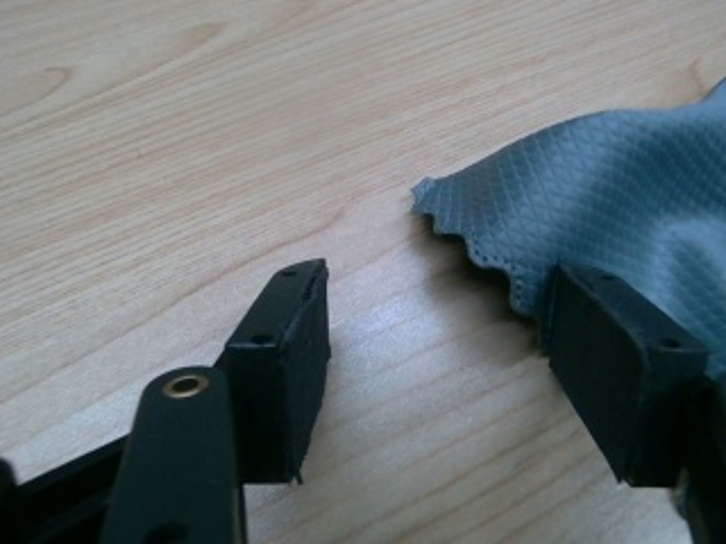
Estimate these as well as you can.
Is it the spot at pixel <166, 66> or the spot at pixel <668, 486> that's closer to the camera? the spot at pixel <668, 486>
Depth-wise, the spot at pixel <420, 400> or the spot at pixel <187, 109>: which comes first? the spot at pixel <420, 400>
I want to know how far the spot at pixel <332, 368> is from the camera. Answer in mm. 108 millimetres
